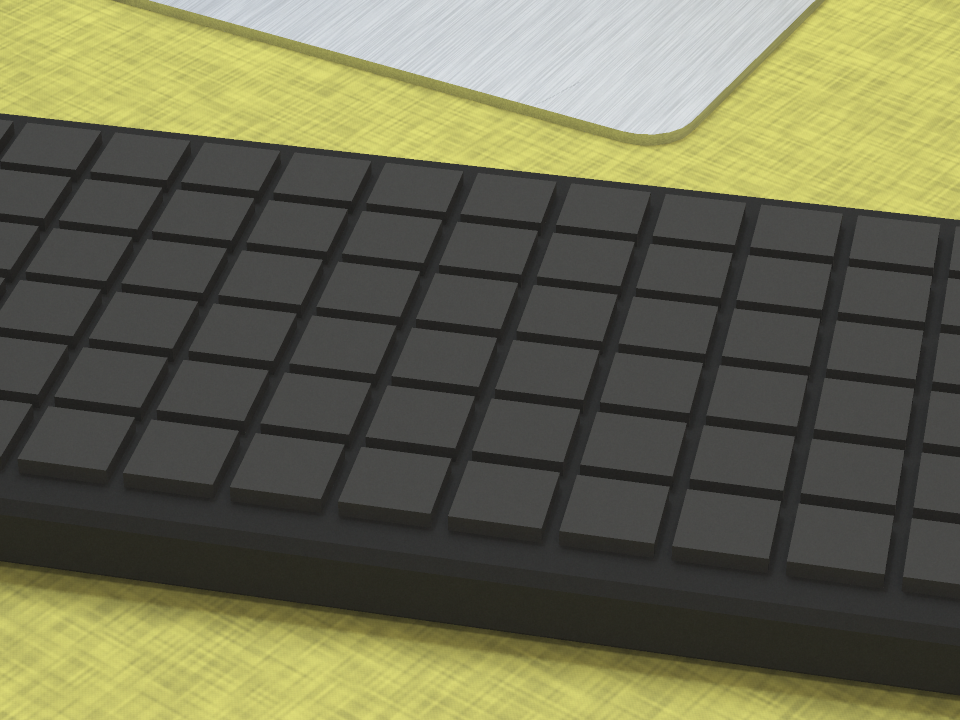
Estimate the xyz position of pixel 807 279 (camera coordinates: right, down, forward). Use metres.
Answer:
(0.062, -0.015, 0.538)

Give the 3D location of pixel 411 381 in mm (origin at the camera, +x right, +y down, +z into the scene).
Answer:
(-12, 4, 511)

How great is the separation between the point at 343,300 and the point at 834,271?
9.5 cm

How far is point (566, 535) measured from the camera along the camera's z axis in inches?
18.68

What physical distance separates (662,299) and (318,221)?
0.231 ft

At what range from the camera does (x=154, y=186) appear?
56.9 cm

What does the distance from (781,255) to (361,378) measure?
0.089 metres

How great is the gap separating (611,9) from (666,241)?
0.404 ft

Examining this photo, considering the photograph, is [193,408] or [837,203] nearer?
[193,408]

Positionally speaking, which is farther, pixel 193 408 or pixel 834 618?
pixel 193 408

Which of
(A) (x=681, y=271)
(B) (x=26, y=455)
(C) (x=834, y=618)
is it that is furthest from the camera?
(A) (x=681, y=271)

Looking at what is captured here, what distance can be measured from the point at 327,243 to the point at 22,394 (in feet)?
0.237

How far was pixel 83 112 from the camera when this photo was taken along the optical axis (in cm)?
62.5

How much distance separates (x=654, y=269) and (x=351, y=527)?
94 mm

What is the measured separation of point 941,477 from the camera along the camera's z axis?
48.6cm

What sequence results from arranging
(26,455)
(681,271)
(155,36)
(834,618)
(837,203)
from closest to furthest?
(834,618) → (26,455) → (681,271) → (837,203) → (155,36)

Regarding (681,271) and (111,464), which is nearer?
(111,464)

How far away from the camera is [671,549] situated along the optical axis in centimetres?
47.5

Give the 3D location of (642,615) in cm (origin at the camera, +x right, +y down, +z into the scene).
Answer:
(2.7, 4.2, 46.8)

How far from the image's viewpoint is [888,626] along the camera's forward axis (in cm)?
46.0

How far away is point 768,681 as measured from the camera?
1.538 ft

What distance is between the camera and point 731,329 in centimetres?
52.4

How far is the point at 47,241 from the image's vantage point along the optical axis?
549mm
